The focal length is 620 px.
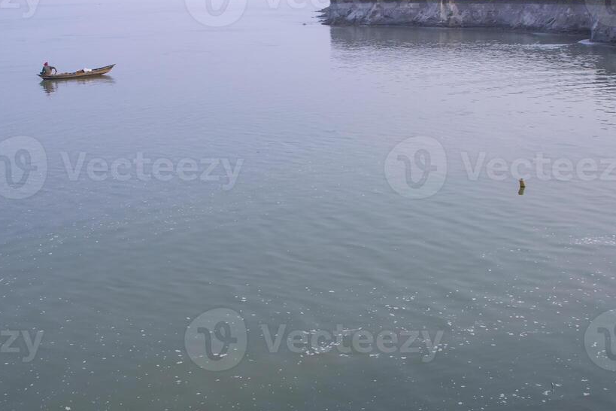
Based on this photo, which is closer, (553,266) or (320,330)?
(320,330)

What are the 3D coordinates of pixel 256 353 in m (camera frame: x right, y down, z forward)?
(-1.23, 3.48, 14.71)

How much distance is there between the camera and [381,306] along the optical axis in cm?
1675

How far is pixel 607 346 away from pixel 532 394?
302cm

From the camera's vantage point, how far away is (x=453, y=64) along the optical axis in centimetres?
7024

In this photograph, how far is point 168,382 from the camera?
538 inches

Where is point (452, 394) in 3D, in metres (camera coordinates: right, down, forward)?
(3.01, 3.98, 13.43)

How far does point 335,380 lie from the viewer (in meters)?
13.8

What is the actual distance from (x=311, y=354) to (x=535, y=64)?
6152 cm

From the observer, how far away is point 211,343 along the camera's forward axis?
1512cm

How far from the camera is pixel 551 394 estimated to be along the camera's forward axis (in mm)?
13546

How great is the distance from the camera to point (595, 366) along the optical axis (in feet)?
47.6

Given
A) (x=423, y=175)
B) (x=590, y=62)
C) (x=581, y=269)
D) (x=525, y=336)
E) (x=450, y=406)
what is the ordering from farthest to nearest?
(x=590, y=62), (x=423, y=175), (x=581, y=269), (x=525, y=336), (x=450, y=406)

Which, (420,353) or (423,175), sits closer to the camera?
(420,353)

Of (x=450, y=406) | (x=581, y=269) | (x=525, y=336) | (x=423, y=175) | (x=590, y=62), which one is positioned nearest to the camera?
(x=450, y=406)

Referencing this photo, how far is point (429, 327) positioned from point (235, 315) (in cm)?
498

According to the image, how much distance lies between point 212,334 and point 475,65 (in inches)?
2332

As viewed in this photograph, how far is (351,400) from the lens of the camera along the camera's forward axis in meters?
13.2

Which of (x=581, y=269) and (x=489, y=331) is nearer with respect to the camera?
(x=489, y=331)

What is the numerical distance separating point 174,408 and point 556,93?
44.7m

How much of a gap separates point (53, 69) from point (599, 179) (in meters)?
49.4

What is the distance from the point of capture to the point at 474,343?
15.2 metres

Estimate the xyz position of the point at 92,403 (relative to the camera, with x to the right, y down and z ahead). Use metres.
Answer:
(-4.56, 4.16, 12.95)
